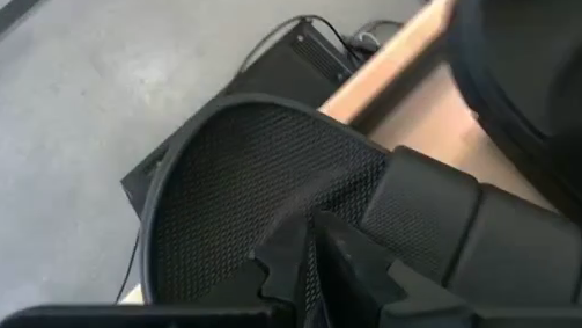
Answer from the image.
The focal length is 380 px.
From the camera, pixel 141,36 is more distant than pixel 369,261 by 118.0 centimetres.
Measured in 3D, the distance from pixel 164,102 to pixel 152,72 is 11.8 centimetres.
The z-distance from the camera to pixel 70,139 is 119.1 centimetres.
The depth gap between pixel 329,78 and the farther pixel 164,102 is 49.6 centimetres.
